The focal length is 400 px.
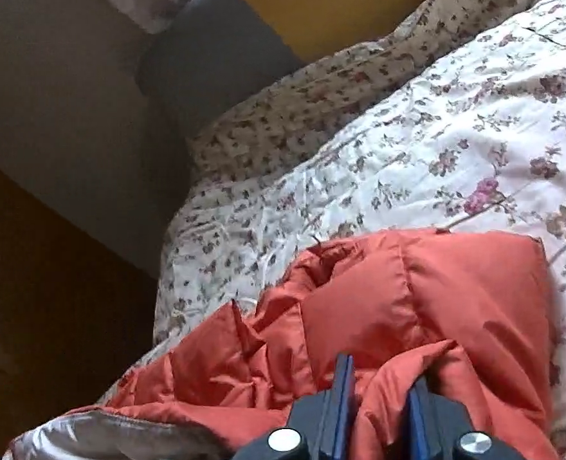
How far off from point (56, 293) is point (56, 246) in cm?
23.2

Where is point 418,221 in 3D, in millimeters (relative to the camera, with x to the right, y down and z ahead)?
(93, -7, 263)

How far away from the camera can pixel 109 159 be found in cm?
149.2

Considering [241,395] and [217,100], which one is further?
[217,100]

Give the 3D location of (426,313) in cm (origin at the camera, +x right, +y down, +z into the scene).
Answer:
(5.8, 3.4, 15.2)

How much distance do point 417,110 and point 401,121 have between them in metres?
0.030

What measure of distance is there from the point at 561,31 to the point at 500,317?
423 millimetres

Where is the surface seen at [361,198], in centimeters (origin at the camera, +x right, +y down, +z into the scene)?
(6.6, -2.7, 33.3)

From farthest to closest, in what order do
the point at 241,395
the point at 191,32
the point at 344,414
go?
the point at 191,32
the point at 241,395
the point at 344,414

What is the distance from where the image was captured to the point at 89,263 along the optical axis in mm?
1702

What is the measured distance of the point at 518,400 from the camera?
11.5cm

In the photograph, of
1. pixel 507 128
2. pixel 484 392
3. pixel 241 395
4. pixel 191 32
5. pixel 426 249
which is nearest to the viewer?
pixel 484 392

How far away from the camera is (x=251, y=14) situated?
0.824 metres

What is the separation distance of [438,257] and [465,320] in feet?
0.118

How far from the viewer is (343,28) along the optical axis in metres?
0.778

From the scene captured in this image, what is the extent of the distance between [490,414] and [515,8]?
32.04 inches

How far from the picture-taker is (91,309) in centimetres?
158.8

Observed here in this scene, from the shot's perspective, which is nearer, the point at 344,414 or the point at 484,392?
the point at 344,414

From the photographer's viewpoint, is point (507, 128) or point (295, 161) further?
point (295, 161)

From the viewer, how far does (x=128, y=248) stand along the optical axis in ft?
6.002

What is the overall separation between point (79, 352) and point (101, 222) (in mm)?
595

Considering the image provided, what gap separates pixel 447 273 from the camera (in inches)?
6.19

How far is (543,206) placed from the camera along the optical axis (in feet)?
0.612
